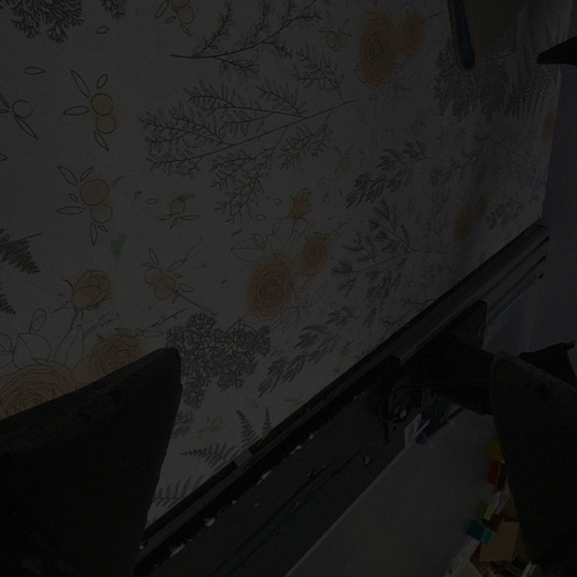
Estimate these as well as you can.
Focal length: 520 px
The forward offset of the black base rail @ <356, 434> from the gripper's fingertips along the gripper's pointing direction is 5 inches.
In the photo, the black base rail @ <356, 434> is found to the right of the gripper.
